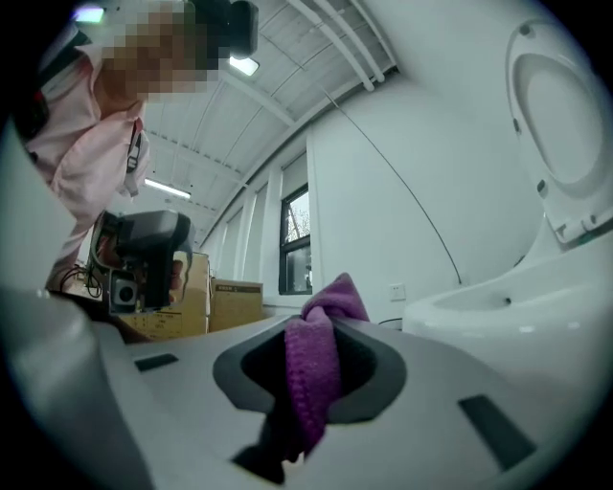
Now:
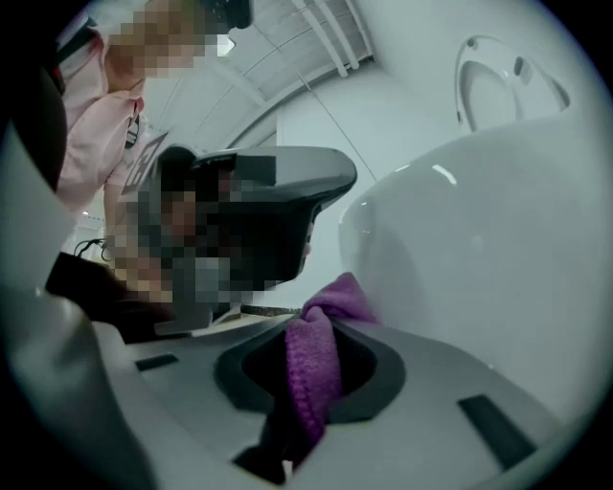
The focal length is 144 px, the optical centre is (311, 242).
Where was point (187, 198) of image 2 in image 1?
moved
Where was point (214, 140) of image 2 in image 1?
[246, 161]
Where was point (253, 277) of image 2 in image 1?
moved
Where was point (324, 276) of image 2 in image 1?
hidden
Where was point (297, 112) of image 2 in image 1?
[326, 131]
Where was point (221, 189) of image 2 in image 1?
moved
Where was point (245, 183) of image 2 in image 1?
moved
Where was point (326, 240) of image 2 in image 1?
[361, 270]
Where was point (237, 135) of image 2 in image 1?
[268, 156]
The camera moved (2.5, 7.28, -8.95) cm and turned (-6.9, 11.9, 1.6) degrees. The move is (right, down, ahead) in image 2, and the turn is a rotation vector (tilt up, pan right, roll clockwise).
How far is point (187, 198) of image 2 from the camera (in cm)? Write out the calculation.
In image 1: it moved, so can't triangulate
Depth ≈ 8.5 cm
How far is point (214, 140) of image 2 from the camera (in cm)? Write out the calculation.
In image 1: (246, 161)
Lens distortion: too large to triangulate
Depth ≈ 213.5 cm
